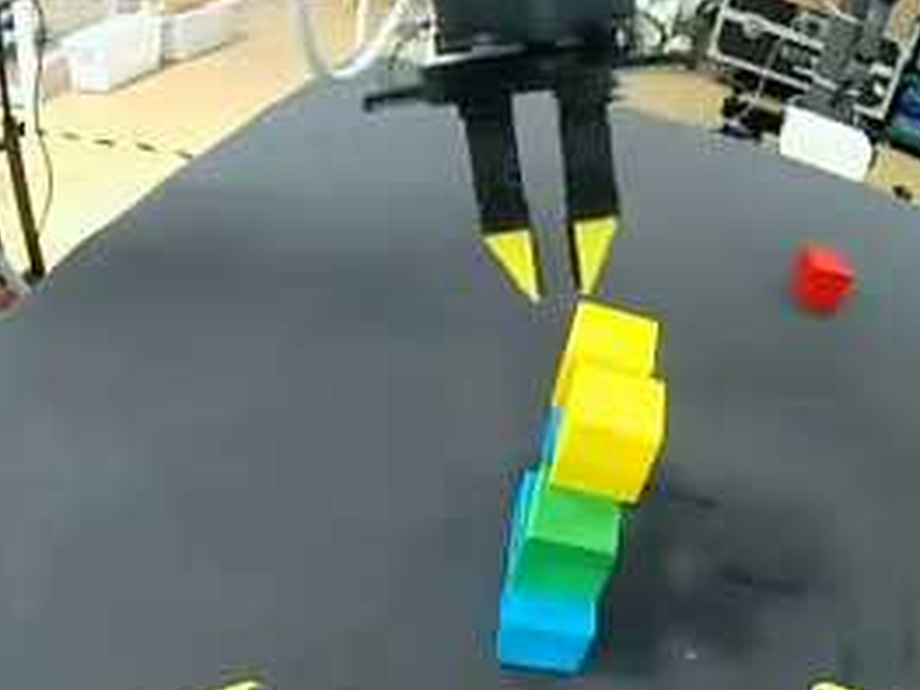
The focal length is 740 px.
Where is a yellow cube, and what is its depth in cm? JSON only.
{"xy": [617, 411], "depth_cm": 23.1}
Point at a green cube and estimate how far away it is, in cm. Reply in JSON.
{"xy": [568, 534], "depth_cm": 23.3}
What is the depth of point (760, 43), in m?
2.930
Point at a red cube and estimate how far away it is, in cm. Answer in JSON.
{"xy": [816, 278], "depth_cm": 46.5}
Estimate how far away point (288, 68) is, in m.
2.666
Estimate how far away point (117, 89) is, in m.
2.416
